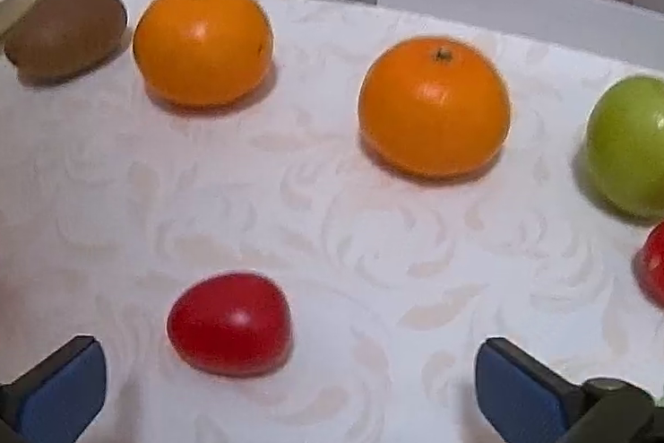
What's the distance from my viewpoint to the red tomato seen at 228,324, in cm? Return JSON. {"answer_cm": 18}
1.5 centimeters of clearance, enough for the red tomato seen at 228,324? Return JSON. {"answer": false}
